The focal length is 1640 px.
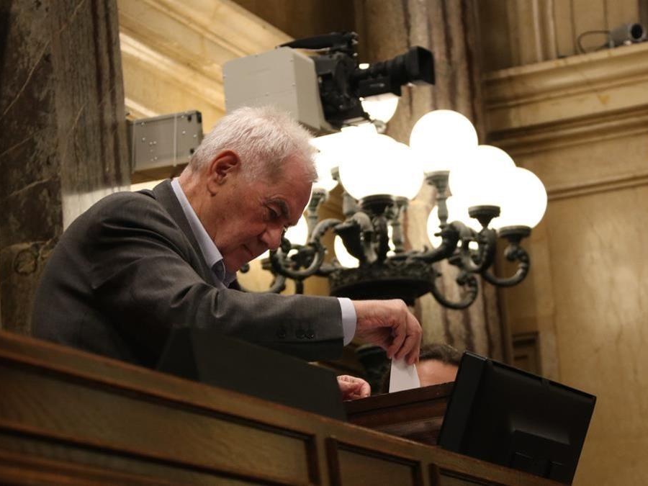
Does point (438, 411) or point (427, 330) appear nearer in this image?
point (438, 411)

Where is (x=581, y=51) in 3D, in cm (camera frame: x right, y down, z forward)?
(153, -114, 976)

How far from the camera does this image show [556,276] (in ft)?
31.7

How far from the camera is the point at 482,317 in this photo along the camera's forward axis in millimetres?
8794

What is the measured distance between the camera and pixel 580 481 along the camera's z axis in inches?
367

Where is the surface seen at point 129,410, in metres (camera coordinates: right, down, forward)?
(-0.28, 0.24, 2.37)

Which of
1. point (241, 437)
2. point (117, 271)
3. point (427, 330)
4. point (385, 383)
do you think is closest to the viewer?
point (241, 437)

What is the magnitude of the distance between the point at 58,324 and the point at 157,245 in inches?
10.3

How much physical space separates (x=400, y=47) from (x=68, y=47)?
138 inches

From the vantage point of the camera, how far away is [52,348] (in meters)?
2.24

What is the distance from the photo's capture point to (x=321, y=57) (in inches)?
287

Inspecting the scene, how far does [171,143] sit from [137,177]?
0.25m

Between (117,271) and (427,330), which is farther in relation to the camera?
(427,330)

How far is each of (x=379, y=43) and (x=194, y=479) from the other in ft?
22.8

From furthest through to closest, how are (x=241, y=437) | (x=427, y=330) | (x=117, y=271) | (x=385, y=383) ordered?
(x=427, y=330) → (x=385, y=383) → (x=117, y=271) → (x=241, y=437)

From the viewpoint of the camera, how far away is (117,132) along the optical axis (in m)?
5.95

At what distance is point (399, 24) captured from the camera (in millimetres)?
9159

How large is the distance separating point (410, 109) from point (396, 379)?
507 cm

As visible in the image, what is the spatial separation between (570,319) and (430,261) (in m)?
2.41

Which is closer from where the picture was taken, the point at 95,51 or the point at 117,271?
the point at 117,271

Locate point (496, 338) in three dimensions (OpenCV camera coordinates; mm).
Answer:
(925, 514, 8818)

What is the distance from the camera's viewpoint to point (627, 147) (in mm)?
9597

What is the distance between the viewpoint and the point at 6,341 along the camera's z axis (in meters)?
2.16
